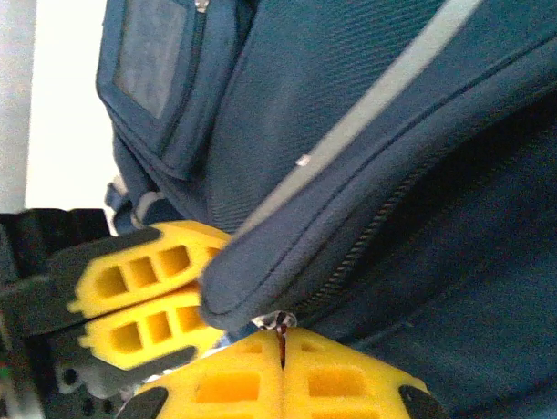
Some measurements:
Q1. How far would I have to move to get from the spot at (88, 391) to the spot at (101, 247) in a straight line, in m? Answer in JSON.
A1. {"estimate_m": 0.05}

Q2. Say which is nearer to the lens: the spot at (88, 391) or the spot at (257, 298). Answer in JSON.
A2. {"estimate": "spot at (257, 298)"}

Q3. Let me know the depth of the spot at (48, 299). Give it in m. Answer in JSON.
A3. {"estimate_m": 0.12}

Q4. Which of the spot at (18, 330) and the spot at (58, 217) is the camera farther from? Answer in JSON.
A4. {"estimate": "spot at (58, 217)"}

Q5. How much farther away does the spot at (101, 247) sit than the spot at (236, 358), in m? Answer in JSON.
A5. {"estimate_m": 0.06}

